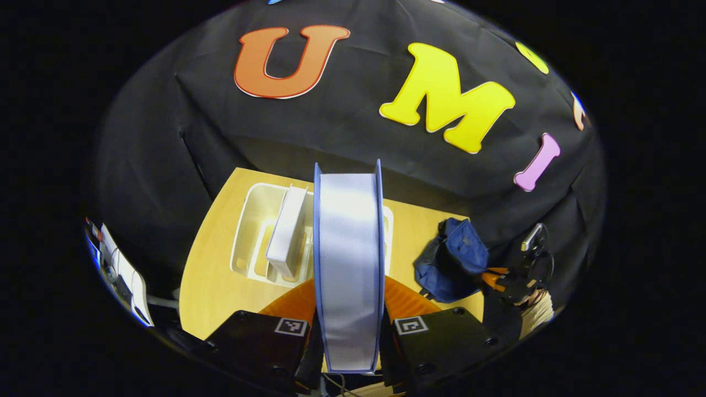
Estimate the distance between the camera and the surface at (276,116). In metres, please. Roughly is fine. Digits only. 0.38
Which has the larger depth value, the surface at (402,243) or the surface at (384,92)? surface at (402,243)
Estimate how far the surface at (336,178) lies from the surface at (455,137) in the physical scene. In metres, please. Roughly is fine. Digits only. 0.44
Depth to the surface at (245,104), please. In metres, please. Roughly is fine. Digits only. 0.33
I need to know which is nearer the camera, the surface at (336,178) or the surface at (455,137). surface at (336,178)
What's the 3D distance the surface at (276,116) to the surface at (402,243)? In metres, please. Roughly is fine. Digits only. 0.58
How much distance separates the camera from the surface at (421,171)? In metres, please. Roughly is fine. Digits only. 0.51
Measure the surface at (384,92) to the surface at (245,104), straight line. In metres, please. Roughly is fine. Digits only. 0.36
